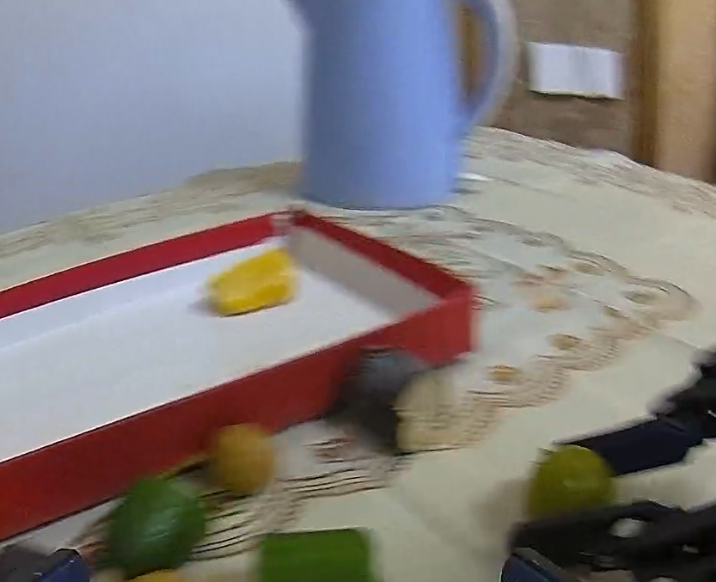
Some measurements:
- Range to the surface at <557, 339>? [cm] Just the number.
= 34.5
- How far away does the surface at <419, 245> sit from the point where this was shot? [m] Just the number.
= 0.480
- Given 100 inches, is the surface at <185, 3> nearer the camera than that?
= yes
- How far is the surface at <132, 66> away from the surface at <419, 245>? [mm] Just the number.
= 822
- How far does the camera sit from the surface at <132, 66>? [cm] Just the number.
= 106.3
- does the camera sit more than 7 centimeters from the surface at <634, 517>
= yes
